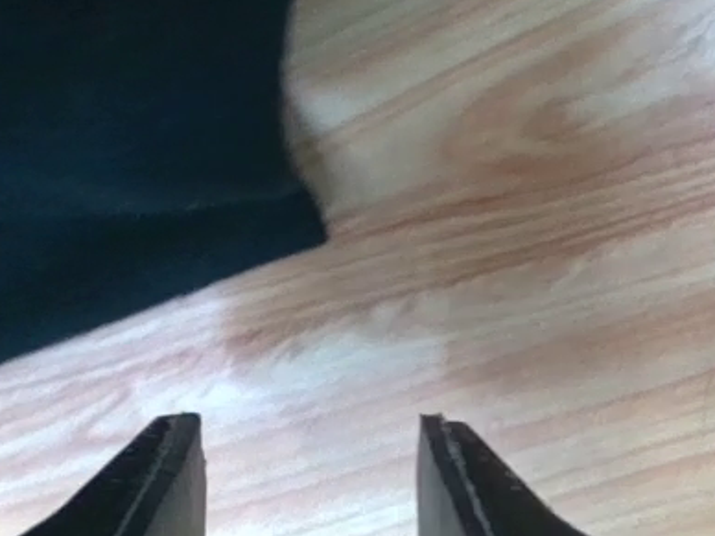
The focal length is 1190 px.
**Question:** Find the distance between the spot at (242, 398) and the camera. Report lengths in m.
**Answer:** The spot at (242, 398) appears at a camera distance of 0.167 meters.

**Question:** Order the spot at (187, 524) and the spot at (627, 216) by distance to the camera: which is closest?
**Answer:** Of the spot at (187, 524) and the spot at (627, 216), nearest the camera position is the spot at (187, 524).

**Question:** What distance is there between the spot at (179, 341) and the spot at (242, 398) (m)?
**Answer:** The 3D distance between the spot at (179, 341) and the spot at (242, 398) comes to 0.012 meters.

